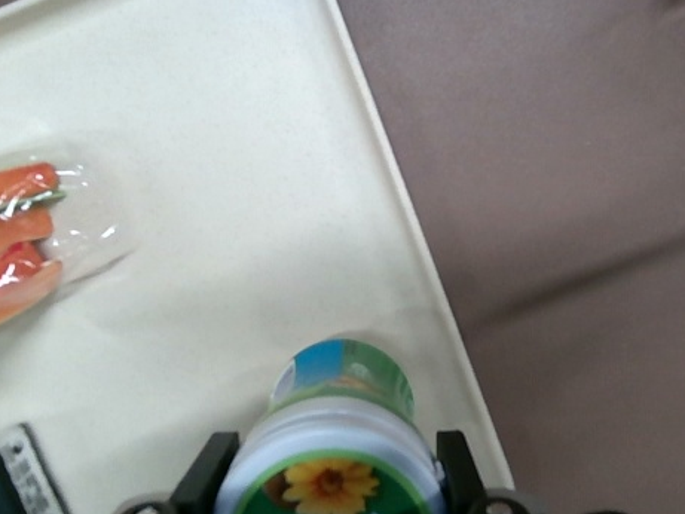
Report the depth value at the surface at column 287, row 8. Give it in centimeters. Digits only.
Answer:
21.3
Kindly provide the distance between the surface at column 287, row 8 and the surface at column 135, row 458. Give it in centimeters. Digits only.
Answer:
19.1
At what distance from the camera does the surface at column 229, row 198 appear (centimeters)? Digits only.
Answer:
22.5
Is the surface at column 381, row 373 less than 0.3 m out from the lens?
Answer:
Yes.
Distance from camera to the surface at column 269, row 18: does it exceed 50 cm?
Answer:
No.
